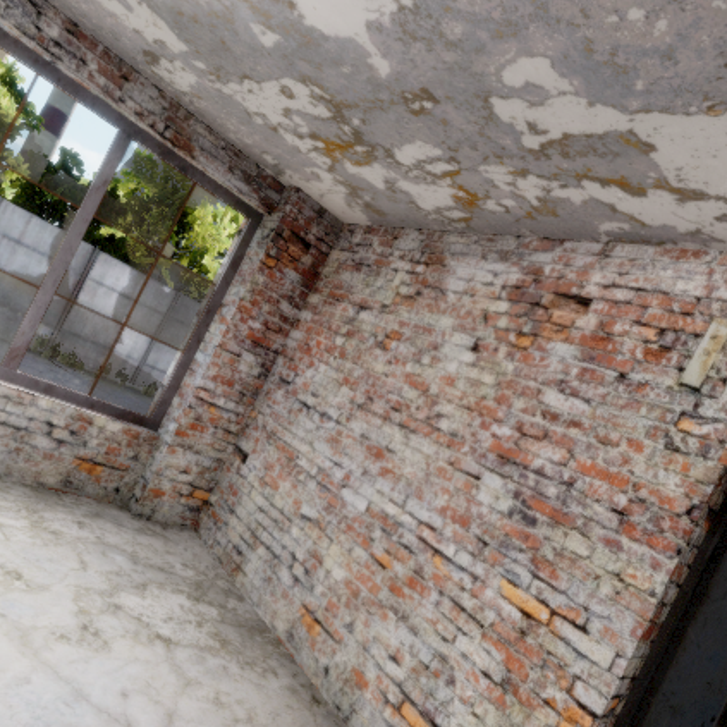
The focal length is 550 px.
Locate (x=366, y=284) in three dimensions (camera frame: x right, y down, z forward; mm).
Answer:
(18, -646, 4641)

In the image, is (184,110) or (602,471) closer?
(602,471)

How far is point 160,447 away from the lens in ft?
15.5

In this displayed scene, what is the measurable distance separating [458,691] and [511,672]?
33 centimetres

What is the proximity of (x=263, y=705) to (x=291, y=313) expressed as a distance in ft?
10.5

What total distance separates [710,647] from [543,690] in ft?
2.66

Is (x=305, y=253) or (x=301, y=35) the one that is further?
(x=305, y=253)

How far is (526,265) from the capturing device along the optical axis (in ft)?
11.8

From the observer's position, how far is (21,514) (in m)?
3.69

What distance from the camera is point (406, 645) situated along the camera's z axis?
3088 millimetres

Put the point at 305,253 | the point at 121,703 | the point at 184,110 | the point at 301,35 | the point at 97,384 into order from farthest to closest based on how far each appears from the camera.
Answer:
1. the point at 97,384
2. the point at 305,253
3. the point at 184,110
4. the point at 301,35
5. the point at 121,703

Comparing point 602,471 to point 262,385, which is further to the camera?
point 262,385

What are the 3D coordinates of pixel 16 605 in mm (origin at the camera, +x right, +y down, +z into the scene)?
(-1812, 1267, 2723)

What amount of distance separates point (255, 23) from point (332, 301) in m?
2.38

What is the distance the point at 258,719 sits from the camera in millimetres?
2795

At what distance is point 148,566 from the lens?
387 cm

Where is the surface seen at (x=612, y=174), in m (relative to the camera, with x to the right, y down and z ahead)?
(1.14, -0.86, 2.65)

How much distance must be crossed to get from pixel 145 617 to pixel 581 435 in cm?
274

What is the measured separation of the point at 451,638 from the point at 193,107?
4081 millimetres

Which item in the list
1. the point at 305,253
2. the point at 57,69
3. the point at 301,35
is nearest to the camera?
the point at 301,35

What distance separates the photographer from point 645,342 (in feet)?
9.48

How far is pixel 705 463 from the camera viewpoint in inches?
98.0

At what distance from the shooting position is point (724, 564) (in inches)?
101
